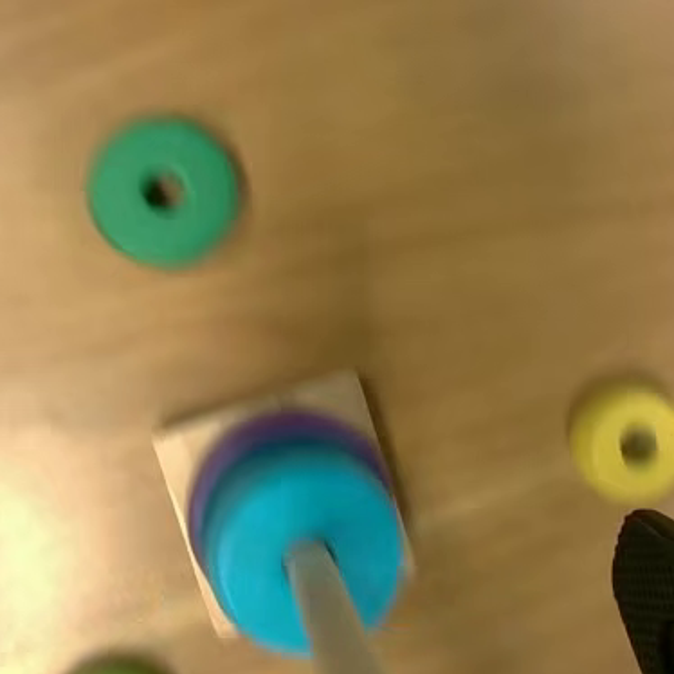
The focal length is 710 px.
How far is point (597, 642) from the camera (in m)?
0.31
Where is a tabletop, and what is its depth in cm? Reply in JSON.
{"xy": [514, 143], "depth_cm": 30.7}
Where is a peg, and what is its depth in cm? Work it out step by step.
Pixel: (350, 653)
Edge pixels: (314, 657), (366, 636)
Apparent size = sqrt((366 - 314)**2 + (657 - 636)**2) = 56 px
Actual size ~ 1.3 cm
Depth = focal length * actual size / apparent size = 710 * 1.3 / 56 = 16.5 cm
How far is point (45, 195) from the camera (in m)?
0.28
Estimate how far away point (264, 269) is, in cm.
29.5
